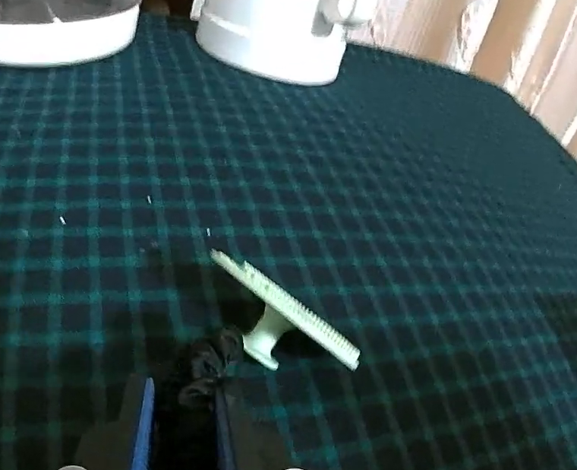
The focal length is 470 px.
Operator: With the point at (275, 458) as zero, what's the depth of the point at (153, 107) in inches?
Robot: 6.9
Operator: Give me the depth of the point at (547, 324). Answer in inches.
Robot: 9.3
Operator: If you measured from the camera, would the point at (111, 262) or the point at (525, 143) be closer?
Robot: point at (111, 262)
